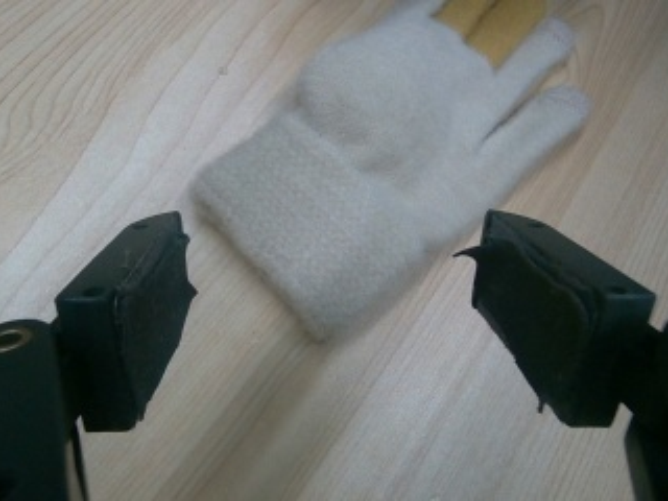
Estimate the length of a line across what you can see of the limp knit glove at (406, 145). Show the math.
Actual size ≈ 9.0 cm
Edges: (323, 53), (474, 220)
Size in pixels = √((474 - 323)² + (220 - 53)²) = 225 px
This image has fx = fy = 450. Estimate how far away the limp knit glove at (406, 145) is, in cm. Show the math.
Depth = focal length × actual size / size in pixels = 450 × 9.0 / 225 = 18.0 cm
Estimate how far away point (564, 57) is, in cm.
22.1
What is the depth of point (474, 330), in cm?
17.0
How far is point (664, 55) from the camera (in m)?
0.234
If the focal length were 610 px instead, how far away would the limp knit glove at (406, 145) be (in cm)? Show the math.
Depth = focal length × actual size / size in pixels = 610 × 9.0 / 225 = 24.4 cm
